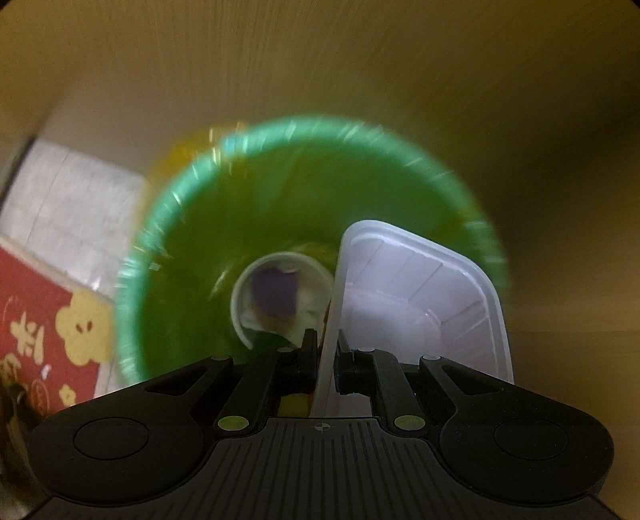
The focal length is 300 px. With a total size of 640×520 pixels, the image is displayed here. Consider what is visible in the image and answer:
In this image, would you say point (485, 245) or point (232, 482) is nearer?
point (232, 482)

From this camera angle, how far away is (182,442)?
51 millimetres

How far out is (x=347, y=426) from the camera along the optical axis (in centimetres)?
6.1

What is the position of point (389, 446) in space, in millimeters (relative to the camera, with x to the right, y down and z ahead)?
(14, 38, 53)

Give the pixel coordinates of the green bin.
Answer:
[280, 208]

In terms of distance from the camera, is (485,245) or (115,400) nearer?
(115,400)

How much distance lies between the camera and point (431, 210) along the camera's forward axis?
0.24m

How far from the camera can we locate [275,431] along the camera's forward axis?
0.06m

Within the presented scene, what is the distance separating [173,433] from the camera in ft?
0.17

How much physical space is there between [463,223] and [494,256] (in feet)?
0.14

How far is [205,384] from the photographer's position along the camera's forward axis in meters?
0.07

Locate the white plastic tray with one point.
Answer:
(424, 288)

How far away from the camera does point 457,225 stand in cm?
23.3

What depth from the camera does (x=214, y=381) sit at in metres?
0.08

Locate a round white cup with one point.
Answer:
[280, 300]

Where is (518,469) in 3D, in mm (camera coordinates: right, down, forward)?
(38, 40, 38)

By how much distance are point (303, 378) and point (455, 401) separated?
0.160 ft

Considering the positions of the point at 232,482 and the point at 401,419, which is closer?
the point at 232,482

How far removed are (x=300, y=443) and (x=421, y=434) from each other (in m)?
0.03

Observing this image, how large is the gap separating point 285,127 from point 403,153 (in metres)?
0.09
